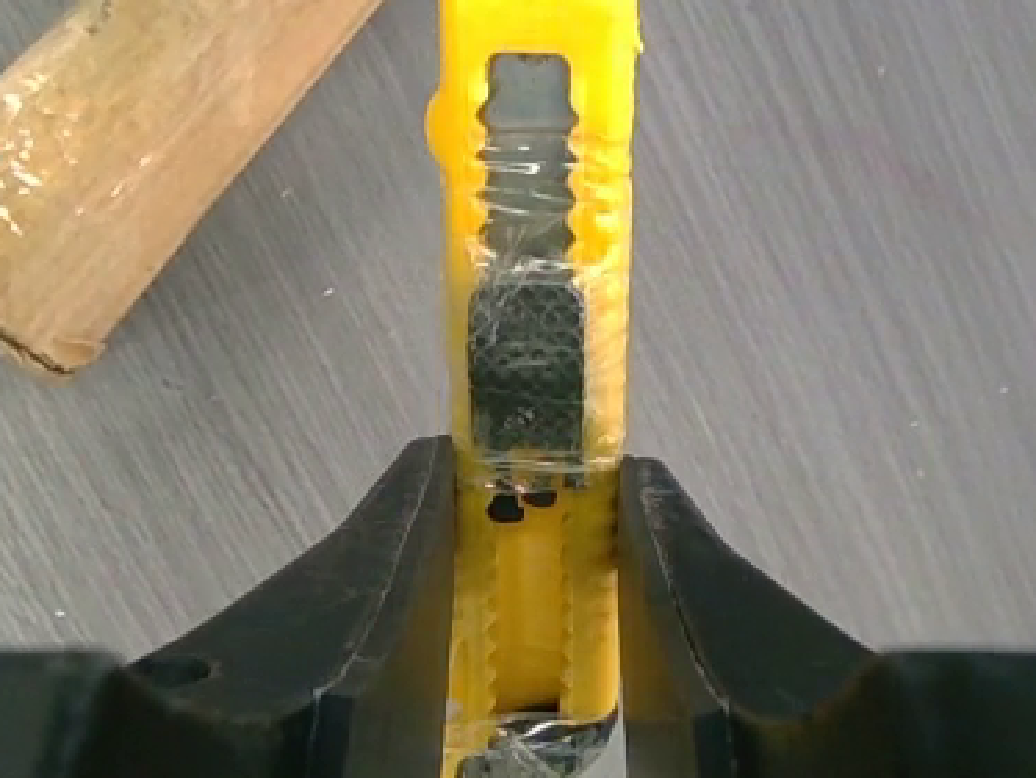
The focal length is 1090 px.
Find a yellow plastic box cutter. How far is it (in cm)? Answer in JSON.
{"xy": [530, 114], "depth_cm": 12.2}
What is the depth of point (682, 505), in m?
0.118
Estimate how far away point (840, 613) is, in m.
0.444
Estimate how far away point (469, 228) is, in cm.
12.7
